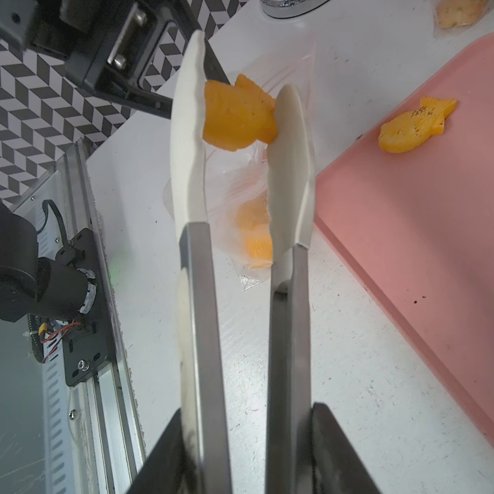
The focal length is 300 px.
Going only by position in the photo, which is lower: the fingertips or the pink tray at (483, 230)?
The fingertips.

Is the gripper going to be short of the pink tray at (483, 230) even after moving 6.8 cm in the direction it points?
Yep.

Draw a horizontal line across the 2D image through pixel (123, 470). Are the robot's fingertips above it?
Yep.

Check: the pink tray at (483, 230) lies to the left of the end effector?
Nope.

